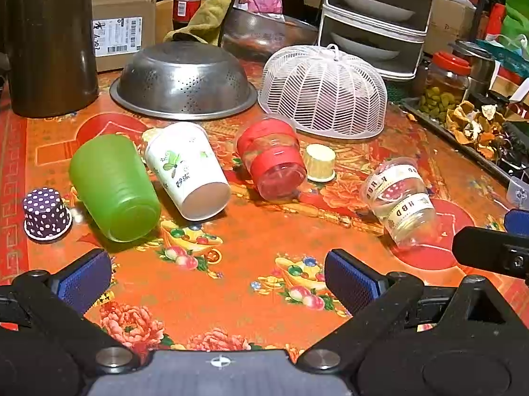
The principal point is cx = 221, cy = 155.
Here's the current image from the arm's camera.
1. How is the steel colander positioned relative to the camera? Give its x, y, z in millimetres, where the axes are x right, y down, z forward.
(-57, -138, 515)
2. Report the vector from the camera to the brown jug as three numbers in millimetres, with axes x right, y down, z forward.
(-249, -160, 457)
